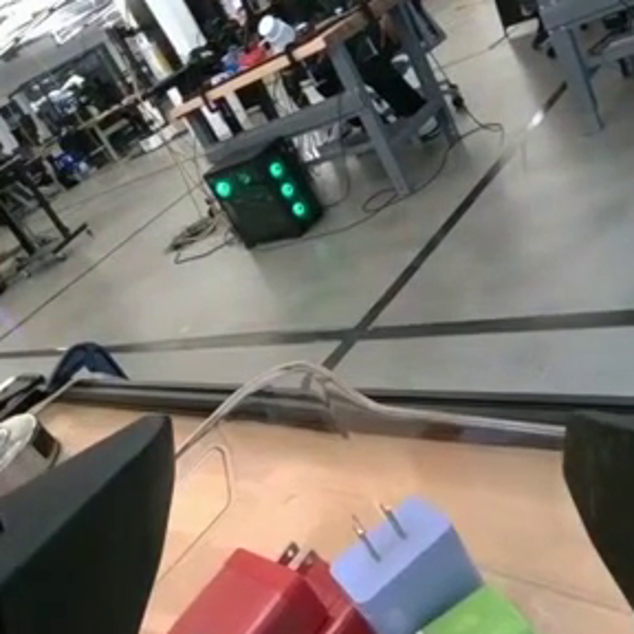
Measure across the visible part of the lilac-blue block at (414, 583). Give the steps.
True size ≈ 4.4 cm
Edge pixels: (368, 622), (461, 544)
Size in pixels = √((461 - 368)² + (622 - 544)²) = 121 px
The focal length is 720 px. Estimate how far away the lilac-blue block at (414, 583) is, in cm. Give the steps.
Depth = focal length · true size / size in pixels = 720 · 4.4 / 121 = 26.2 cm
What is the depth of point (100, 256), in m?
5.287
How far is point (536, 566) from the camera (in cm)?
29.9
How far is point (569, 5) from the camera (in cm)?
266.6
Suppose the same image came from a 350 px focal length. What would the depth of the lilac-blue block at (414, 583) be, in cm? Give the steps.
Depth = focal length · true size / size in pixels = 350 · 4.4 / 121 = 12.7 cm
